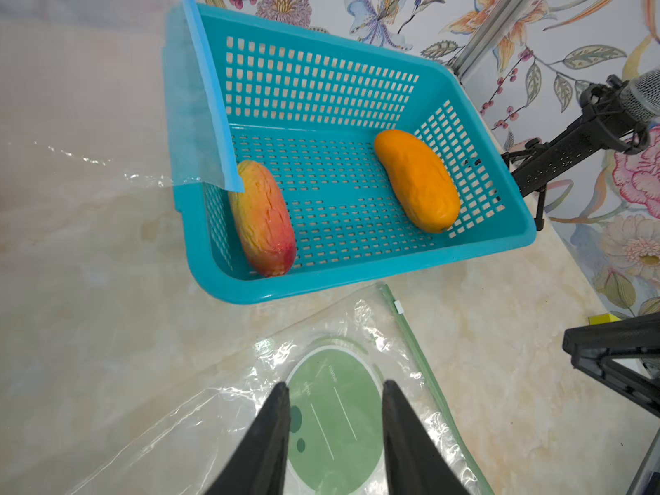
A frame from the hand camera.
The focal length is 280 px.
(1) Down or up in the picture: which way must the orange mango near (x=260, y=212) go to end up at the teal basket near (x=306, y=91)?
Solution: Up
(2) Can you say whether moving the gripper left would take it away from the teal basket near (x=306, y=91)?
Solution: No
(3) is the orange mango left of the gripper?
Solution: Yes
